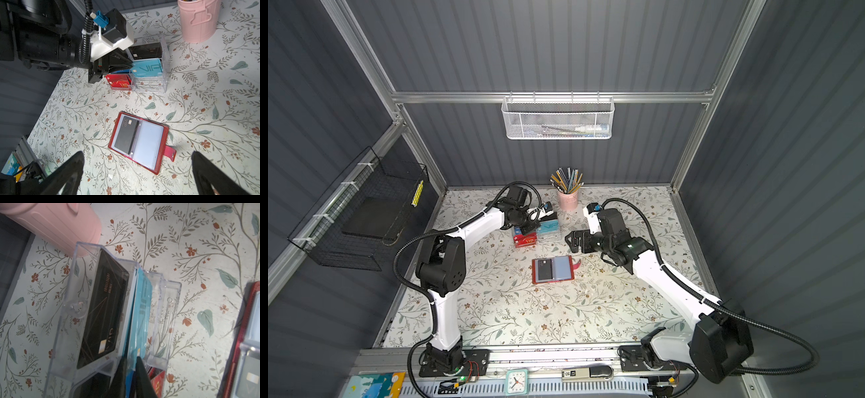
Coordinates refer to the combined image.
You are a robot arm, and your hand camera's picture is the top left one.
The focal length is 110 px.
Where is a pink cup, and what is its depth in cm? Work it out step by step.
Location: (199, 22)
Endpoints: (180, 21), (217, 21)
Apparent size = 217 − 180 = 37 px
Real size ≈ 8.7 cm
Depth = focal length × real size / apparent size = 110 × 8.7 / 37 = 25.9 cm
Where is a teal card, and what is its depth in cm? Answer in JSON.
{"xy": [146, 67], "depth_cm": 29.1}
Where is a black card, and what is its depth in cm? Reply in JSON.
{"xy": [126, 135], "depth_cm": 30.7}
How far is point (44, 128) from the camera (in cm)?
50.4
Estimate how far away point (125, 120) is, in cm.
32.4
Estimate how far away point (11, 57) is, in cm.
15.6
